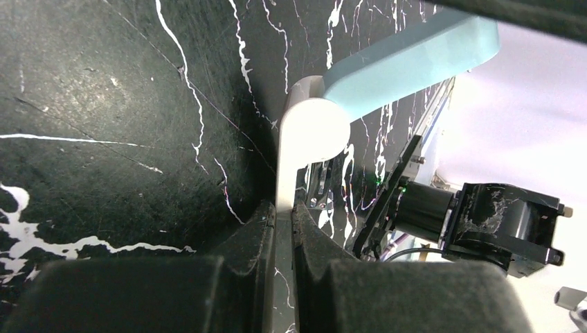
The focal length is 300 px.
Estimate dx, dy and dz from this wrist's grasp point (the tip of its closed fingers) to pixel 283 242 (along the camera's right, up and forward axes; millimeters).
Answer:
(0, -24, 23)

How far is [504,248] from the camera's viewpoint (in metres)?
0.27

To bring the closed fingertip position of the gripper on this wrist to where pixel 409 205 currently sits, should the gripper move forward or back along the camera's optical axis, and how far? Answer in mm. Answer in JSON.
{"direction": "forward", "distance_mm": 188}

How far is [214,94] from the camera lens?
0.11 m

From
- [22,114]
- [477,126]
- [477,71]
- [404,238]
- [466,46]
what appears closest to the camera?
[22,114]

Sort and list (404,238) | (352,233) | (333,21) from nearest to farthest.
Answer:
1. (333,21)
2. (352,233)
3. (404,238)

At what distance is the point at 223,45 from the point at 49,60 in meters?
0.05

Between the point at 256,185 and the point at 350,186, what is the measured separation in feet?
0.40

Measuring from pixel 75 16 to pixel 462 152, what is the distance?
0.66 metres

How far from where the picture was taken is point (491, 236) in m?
0.28

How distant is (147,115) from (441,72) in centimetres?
9.3

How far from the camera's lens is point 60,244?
7.7 cm

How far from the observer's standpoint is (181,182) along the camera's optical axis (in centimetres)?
10.4

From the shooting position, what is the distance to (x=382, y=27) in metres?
0.22

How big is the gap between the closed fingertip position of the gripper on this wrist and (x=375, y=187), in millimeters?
176

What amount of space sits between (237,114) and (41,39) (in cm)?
6.4

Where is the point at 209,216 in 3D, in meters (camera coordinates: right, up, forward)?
(-0.032, -0.019, 0.120)

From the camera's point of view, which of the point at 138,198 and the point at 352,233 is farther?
the point at 352,233

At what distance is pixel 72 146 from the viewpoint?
0.07 metres

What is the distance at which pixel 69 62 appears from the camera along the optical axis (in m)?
0.07

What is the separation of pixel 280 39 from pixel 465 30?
0.230 feet

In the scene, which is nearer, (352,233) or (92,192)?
(92,192)

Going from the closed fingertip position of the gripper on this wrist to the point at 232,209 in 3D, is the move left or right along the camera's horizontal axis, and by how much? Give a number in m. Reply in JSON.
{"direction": "left", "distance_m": 0.022}

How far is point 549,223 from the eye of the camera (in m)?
0.27

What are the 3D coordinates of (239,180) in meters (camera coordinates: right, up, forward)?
(-0.021, -0.005, 0.129)

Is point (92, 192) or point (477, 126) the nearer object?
point (92, 192)

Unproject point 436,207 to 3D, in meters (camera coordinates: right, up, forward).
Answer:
(0.161, -0.042, 0.324)
